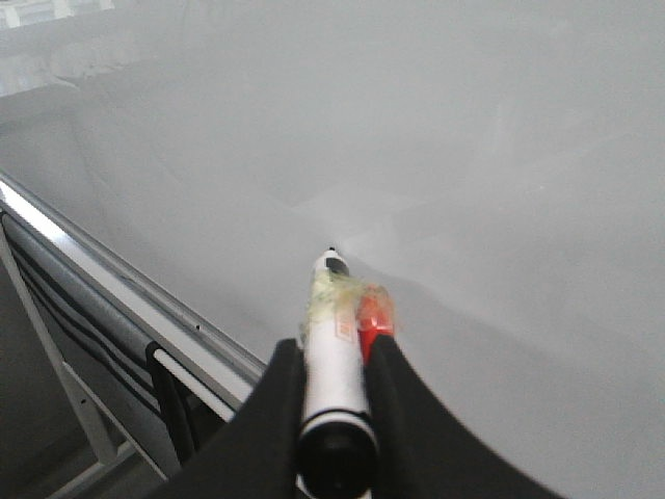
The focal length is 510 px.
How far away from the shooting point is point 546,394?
18.5cm

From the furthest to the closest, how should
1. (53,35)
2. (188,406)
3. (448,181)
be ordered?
(188,406) → (53,35) → (448,181)

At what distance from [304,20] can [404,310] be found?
12.1cm

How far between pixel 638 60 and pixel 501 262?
7.4 centimetres

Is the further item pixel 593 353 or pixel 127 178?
pixel 127 178

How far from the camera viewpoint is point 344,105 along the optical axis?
0.616 ft

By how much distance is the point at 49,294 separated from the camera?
67.0cm

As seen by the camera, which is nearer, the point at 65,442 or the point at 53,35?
the point at 53,35

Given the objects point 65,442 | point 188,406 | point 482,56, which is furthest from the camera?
point 65,442

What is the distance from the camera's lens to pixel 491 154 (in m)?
0.157

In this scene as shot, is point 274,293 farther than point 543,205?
Yes

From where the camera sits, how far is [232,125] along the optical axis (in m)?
0.239

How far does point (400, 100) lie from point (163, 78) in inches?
5.77

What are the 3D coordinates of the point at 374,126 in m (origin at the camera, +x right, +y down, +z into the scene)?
(0.014, -0.040, 0.183)

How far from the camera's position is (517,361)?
0.617 ft

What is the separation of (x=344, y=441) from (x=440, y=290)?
12.2 cm

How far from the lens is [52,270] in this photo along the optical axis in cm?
62.7

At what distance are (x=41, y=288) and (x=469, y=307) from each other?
675 mm

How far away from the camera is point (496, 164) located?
0.517ft

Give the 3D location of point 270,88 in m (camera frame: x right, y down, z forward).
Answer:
(-0.027, -0.062, 0.211)

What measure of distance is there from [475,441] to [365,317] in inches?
2.31

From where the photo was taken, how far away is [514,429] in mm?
205

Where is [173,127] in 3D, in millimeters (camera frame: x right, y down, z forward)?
(-88, -60, 275)
